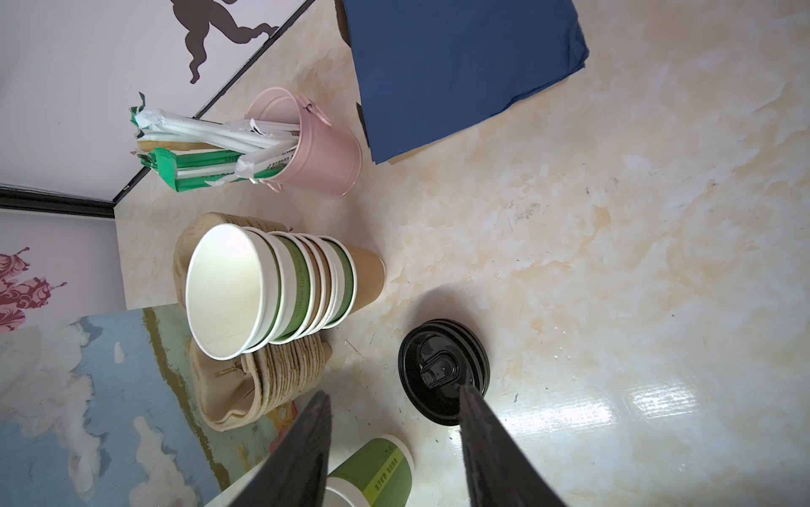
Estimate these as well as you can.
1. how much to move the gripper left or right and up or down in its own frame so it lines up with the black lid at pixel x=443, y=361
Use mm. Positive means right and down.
49, 148
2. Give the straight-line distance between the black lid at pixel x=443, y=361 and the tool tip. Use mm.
218
